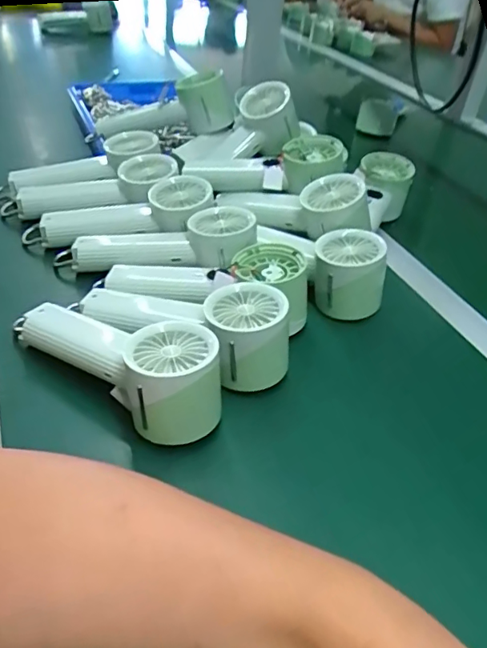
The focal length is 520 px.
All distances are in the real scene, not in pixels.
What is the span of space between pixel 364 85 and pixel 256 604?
6.200ft

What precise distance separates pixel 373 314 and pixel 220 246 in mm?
158

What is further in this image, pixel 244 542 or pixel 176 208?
pixel 176 208

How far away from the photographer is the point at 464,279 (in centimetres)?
120.7

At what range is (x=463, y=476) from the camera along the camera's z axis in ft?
1.630

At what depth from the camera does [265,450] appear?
40.7 cm

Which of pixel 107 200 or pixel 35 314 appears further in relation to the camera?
pixel 107 200

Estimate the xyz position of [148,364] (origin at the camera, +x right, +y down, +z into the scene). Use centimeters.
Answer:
(-6.1, 2.6, 33.5)

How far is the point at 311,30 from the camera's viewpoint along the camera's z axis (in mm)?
1433

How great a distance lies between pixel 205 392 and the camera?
33.8cm

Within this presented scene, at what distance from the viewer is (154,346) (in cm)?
35.0

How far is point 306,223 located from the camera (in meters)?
0.519

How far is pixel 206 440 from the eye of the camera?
0.366 meters

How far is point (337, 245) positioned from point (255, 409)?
0.172 metres

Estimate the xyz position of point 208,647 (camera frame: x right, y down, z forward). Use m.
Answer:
(-0.015, 0.137, 0.220)

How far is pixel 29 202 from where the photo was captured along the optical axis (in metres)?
0.568

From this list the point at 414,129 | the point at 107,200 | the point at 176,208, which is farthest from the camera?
the point at 414,129

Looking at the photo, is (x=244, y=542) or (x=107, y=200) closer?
(x=244, y=542)

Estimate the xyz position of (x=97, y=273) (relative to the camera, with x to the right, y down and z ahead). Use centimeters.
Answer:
(-13.9, -4.8, 49.6)

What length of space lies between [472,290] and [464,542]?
2.793 ft

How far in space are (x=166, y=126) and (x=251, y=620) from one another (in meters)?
0.633

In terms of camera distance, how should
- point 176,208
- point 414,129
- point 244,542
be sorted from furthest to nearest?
point 414,129, point 176,208, point 244,542

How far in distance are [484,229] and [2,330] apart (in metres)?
1.034
